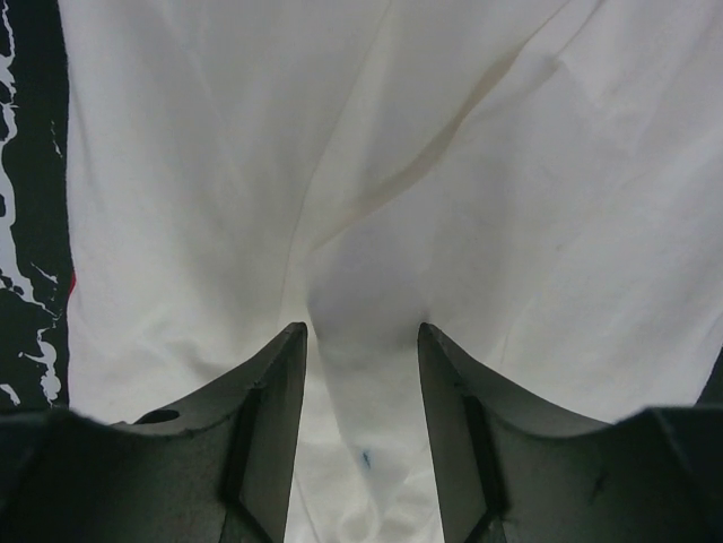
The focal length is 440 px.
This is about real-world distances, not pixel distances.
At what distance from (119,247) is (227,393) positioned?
87 millimetres

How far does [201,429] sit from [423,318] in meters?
0.10

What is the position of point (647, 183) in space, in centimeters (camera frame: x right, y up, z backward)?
(9.7, 3.2, -15.1)

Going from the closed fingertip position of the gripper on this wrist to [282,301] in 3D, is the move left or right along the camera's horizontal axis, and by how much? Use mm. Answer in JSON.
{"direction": "left", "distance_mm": 28}

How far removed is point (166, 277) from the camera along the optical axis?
0.15 metres

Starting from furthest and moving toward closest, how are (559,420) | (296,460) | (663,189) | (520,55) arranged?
(296,460) > (663,189) > (520,55) > (559,420)

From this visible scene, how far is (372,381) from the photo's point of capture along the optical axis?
0.541 ft

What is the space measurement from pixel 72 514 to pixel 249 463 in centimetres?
4.2

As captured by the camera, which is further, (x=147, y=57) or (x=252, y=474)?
(x=147, y=57)

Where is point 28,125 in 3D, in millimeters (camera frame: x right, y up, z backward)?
(-117, 53, -152)

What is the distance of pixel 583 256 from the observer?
159 mm

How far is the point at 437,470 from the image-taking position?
0.12 meters

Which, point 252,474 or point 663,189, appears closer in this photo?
point 252,474

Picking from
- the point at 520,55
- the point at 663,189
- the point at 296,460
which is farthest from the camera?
the point at 296,460

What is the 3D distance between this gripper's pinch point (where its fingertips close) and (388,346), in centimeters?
1.5

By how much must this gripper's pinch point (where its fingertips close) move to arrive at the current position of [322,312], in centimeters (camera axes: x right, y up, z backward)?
(-1.4, 0.7, -0.8)

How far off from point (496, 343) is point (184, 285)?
11.5 centimetres

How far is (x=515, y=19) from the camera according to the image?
12.7 centimetres

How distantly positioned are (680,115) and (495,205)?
0.07m

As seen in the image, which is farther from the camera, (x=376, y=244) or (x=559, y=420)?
(x=376, y=244)

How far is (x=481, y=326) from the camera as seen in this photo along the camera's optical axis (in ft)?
0.53

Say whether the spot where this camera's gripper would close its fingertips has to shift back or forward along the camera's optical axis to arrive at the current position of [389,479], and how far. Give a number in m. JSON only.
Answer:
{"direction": "forward", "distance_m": 0.031}

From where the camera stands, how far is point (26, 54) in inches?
5.68

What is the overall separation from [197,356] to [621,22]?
17.3cm

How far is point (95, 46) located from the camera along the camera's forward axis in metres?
0.13

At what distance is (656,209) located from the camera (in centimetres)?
15.4

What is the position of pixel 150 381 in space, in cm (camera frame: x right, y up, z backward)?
(-7.9, -3.9, -16.1)
